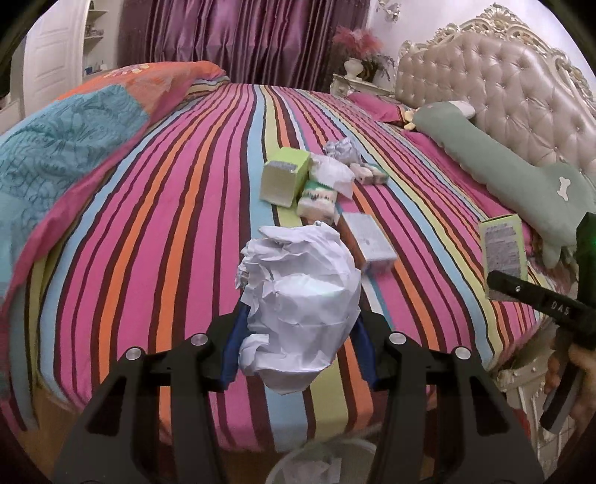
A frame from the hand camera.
Input: Measure the straight-line distance from the tissue pack at [317, 201] to the vase at [354, 71].
Output: About 2.104 meters apart.
Input: If I'm looking through this camera, how far away is the striped bed at [168, 223]?
Output: I'd estimate 0.263 meters.
Input: is the large crumpled white paper ball at [298, 305] more distant from the lens than the green box at [285, 175]
(Y/N)
Output: N.
Input: Give me the range from the camera to the spot at [323, 372].
Output: Its depth is about 0.181 meters.
Input: Say the depth of the small paper ball at [341, 149].
Output: 0.429 meters.
Input: Which of the two, the grey-orange box at [369, 238] or the tissue pack at [317, 201], is further from the camera?
Output: My answer is the tissue pack.
Input: Which is nearer to us in this shot, the vase at [354, 71] or the spot at [294, 181]?
Output: It's the spot at [294, 181].
